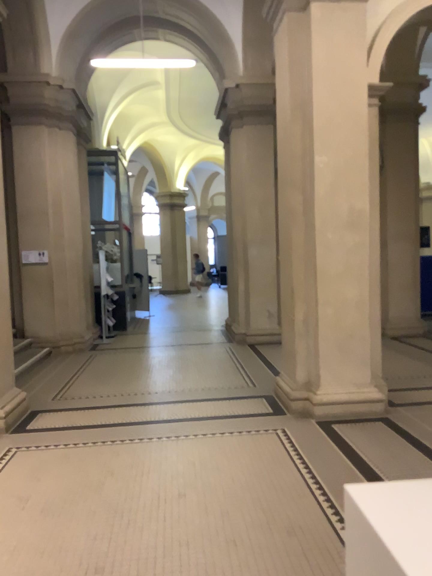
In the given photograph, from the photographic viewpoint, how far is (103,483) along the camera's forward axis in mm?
3326

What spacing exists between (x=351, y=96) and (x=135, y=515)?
3.97m

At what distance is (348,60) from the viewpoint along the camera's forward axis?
445cm

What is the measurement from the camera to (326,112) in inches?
176

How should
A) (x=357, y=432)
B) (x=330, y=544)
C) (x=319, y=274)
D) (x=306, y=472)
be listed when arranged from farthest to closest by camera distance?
(x=319, y=274), (x=357, y=432), (x=306, y=472), (x=330, y=544)

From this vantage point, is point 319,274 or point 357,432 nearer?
point 357,432

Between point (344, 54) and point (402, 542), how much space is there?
4.50 metres

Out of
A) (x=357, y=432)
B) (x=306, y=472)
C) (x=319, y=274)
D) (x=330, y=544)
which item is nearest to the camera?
(x=330, y=544)

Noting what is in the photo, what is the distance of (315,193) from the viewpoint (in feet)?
14.7

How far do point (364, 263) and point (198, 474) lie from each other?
2.49 metres

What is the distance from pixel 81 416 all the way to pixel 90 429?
0.33 meters

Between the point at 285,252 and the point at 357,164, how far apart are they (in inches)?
42.9

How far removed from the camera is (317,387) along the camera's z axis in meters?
4.59

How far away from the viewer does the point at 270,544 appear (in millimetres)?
2580

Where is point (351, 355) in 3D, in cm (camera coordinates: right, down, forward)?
(132, 72, 461)

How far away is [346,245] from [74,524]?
3266mm

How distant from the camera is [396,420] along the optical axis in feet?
14.4

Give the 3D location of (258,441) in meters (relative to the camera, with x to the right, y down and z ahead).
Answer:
(0.37, 1.36, 4.03)

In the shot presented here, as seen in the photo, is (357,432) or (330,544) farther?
(357,432)

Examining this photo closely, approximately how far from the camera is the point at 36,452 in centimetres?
390

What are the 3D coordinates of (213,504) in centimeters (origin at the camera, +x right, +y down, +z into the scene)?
(-1, 142, 302)

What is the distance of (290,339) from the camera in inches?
194

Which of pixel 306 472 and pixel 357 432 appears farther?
pixel 357 432
